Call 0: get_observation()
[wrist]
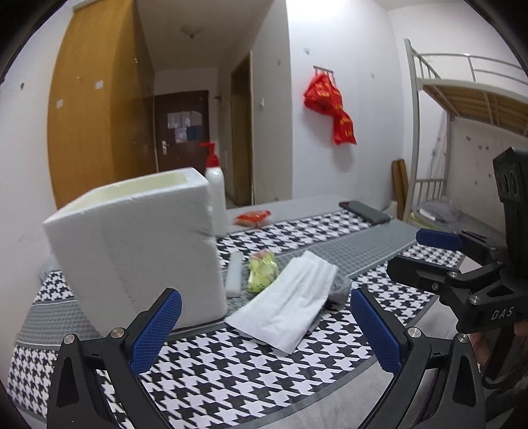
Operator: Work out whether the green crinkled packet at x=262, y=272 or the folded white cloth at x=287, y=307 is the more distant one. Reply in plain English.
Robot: The green crinkled packet is more distant.
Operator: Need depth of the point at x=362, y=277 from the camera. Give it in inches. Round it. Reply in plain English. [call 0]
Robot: Somewhere near 11 inches.
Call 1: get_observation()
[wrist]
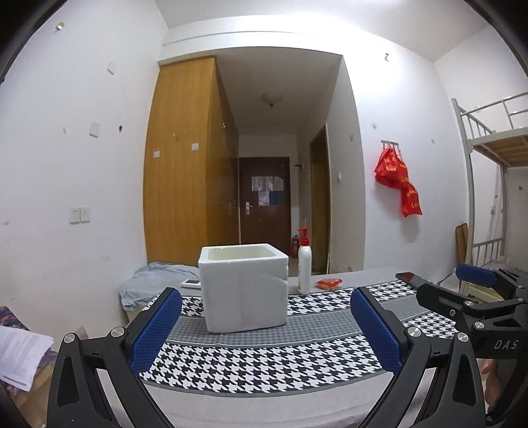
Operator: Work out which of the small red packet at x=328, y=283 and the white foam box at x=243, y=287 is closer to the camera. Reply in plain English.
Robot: The white foam box is in front.
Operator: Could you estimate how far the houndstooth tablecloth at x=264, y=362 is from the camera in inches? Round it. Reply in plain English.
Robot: Around 12 inches.
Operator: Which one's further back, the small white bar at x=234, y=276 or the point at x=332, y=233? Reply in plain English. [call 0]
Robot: The point at x=332, y=233 lies farther out.
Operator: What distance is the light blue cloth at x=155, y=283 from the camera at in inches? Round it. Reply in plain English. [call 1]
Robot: Around 49 inches.
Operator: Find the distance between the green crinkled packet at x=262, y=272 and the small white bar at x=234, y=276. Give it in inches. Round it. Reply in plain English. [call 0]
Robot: Just about 2 inches.
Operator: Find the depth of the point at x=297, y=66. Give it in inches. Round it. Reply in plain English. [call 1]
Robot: It's about 66 inches away.
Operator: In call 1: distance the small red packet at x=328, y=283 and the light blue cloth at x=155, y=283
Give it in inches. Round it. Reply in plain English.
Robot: Close to 47 inches.
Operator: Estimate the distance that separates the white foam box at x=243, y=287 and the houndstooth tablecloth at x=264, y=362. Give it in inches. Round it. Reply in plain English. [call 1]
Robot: Looks like 6 inches.
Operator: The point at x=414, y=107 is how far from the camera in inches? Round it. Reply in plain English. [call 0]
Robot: I'd say 36 inches.
